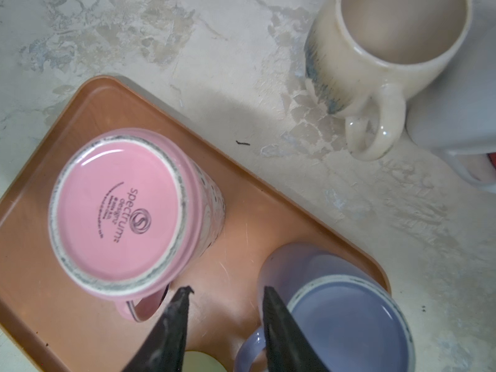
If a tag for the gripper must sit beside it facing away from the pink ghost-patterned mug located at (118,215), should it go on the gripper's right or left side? right
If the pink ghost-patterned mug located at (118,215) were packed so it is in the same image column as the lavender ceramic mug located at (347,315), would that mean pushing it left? no
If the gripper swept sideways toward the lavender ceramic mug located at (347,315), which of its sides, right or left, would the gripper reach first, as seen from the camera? left
